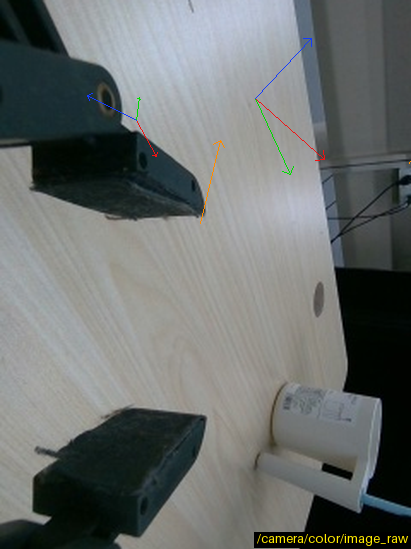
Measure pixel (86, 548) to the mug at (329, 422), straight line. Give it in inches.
Approximately 13.3 inches.
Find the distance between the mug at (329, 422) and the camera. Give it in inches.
Approximately 13.8 inches.
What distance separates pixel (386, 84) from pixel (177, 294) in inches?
Approximately 56.9 inches.
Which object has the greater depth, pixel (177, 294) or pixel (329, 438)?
Pixel (329, 438).
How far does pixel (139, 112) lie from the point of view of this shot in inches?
Approximately 8.0 inches.
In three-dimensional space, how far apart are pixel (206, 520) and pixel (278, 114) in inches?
Approximately 14.2 inches.
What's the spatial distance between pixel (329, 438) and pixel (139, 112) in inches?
Approximately 12.6 inches.
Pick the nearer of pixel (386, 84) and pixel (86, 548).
Pixel (86, 548).
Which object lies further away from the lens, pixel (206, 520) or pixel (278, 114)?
Pixel (278, 114).
